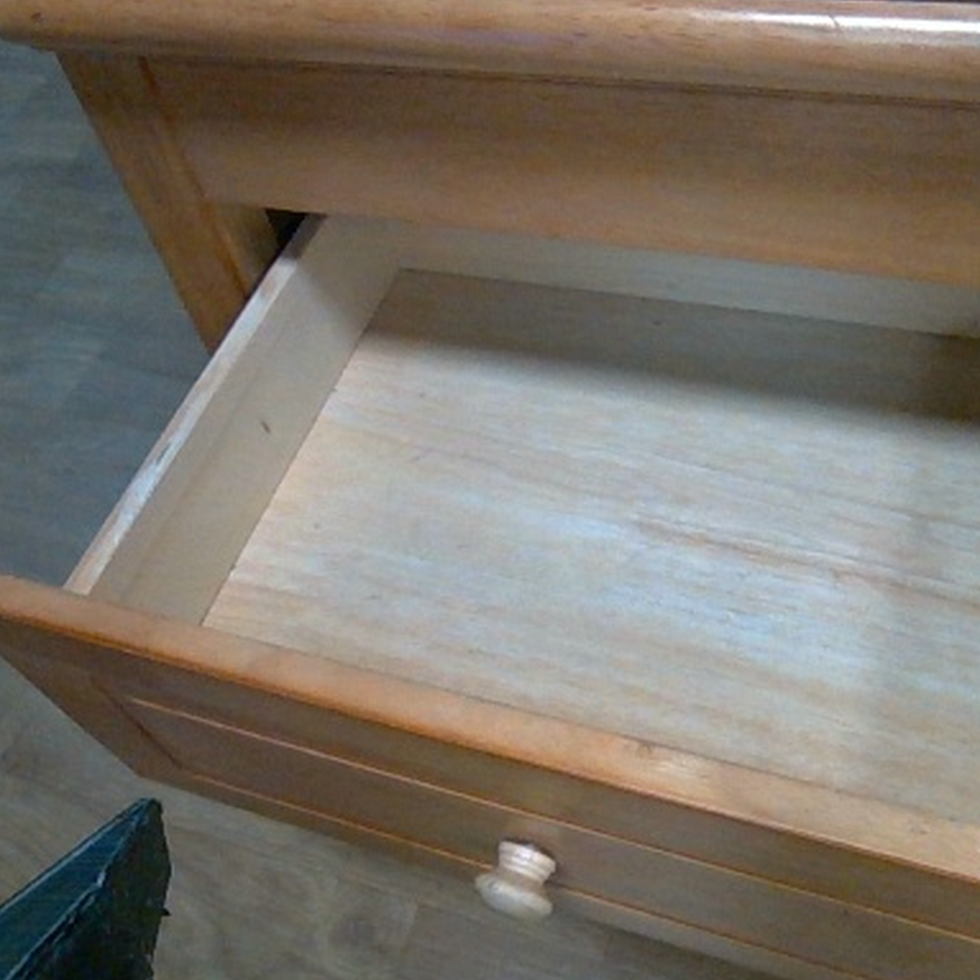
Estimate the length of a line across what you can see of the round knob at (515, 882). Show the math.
Physical span ≈ 2.2 cm
Opposite edges: (512, 916), (520, 842)
Span in the image = √((520 − 512)² + (916 − 842)²) = 74 px
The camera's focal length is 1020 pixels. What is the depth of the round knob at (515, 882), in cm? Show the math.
Depth = focal length × physical span / span in the image = 1020 × 2.2 / 74 = 30.3 cm
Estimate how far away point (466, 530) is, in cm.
42.2
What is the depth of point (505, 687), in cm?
38.3
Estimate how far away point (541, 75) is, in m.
0.294
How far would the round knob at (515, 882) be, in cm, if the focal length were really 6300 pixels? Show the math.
Depth = focal length × physical span / span in the image = 6300 × 2.2 / 74 = 187.3 cm
